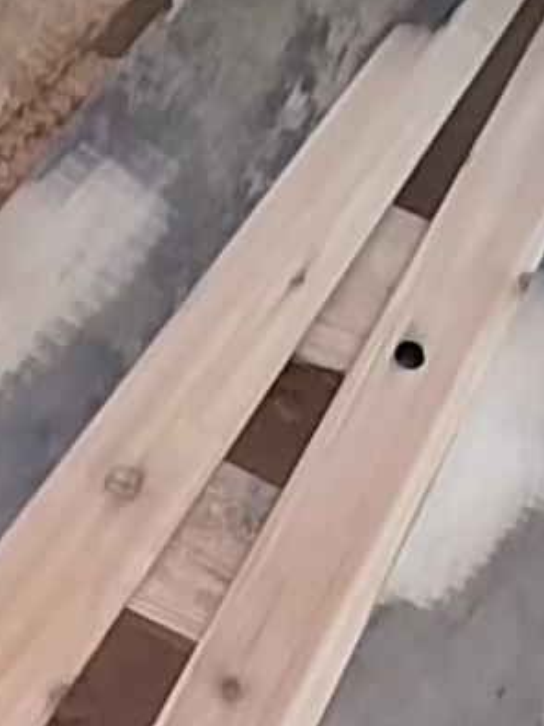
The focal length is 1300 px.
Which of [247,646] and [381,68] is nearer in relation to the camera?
[247,646]

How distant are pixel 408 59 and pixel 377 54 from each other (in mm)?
24

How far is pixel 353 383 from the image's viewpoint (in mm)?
948

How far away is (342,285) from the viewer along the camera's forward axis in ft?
3.22

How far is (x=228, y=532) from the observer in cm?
90.2

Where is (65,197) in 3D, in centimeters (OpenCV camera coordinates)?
(-14.8, -11.6, 95.1)

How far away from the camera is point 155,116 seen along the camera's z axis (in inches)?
38.86

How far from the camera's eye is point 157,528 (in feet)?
2.89

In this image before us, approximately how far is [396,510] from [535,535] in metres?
0.10

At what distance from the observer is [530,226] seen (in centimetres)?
101.0

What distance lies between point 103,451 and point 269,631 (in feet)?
0.55

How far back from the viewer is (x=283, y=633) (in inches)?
34.25

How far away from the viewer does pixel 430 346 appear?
0.96 meters

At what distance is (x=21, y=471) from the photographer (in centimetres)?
87.5

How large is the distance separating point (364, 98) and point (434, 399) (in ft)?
0.78

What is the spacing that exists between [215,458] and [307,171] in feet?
0.76

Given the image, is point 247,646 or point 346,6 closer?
point 247,646

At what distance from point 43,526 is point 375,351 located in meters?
0.27

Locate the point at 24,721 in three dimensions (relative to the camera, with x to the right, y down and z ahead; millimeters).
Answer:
(-161, 233, 820)

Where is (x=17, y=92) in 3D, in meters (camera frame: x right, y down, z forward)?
(-0.183, -0.191, 0.961)
